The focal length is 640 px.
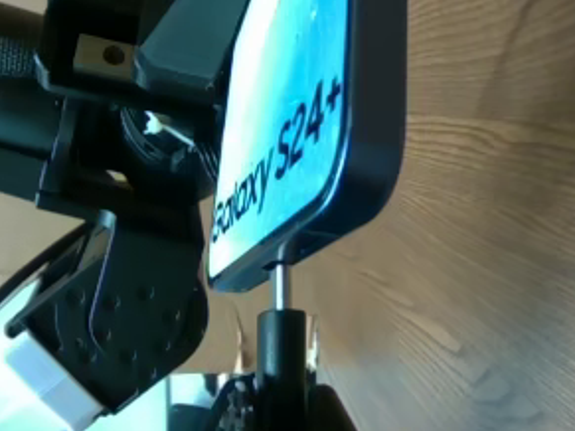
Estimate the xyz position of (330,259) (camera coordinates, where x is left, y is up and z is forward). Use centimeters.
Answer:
(-5.6, -5.6, 82.1)

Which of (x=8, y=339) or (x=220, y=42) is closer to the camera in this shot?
(x=220, y=42)

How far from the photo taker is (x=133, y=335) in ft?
0.883

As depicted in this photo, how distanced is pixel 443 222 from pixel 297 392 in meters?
0.413

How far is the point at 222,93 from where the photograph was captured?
0.569 ft

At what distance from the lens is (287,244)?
95 millimetres

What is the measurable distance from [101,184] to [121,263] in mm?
33

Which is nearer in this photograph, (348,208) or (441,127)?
(348,208)

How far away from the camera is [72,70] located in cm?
18.6

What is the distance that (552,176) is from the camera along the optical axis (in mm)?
346

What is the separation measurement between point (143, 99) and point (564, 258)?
248 millimetres

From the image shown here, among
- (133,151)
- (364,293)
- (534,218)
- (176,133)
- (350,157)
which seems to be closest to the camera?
(350,157)

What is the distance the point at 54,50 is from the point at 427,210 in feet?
1.247

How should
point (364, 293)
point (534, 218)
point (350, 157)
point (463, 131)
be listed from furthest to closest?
point (364, 293) > point (463, 131) > point (534, 218) > point (350, 157)

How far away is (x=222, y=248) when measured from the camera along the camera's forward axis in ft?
0.426

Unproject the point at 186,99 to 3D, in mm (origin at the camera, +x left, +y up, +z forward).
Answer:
(29, 33, 183)

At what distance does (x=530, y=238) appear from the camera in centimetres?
37.1

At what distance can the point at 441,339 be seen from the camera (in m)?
0.503

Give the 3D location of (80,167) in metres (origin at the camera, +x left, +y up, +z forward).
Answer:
(0.083, 0.020, 0.258)

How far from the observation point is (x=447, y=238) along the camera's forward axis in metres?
0.480

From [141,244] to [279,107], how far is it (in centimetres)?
17.1

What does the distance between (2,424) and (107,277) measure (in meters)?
0.079

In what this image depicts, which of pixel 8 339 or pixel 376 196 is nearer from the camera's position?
pixel 376 196
